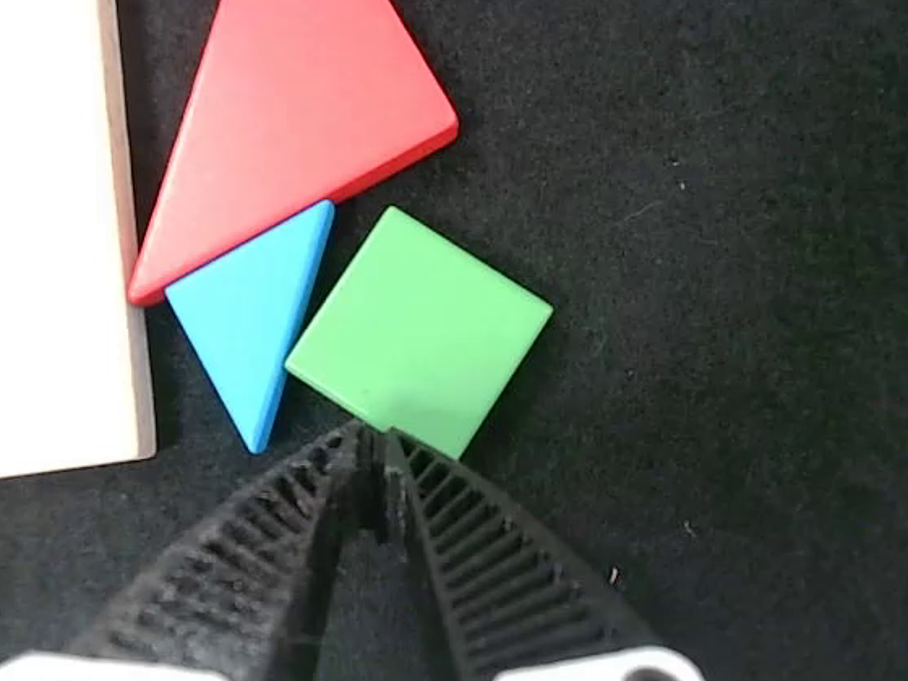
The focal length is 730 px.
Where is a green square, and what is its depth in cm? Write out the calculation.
Location: (420, 334)
Edge pixels: (335, 285), (499, 390)
Size in pixels = sqrt((499 - 335)^2 + (390 - 285)^2) = 195 px
Real size ≈ 3.4 cm
Depth = focal length * real size / size in pixels = 730 * 3.4 / 195 = 12.7 cm
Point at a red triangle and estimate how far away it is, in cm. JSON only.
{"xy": [316, 99], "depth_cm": 13.3}
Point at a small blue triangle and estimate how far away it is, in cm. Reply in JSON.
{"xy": [240, 305], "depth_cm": 13.0}
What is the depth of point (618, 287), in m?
0.139
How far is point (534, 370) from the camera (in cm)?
13.7
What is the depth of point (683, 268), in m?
0.139
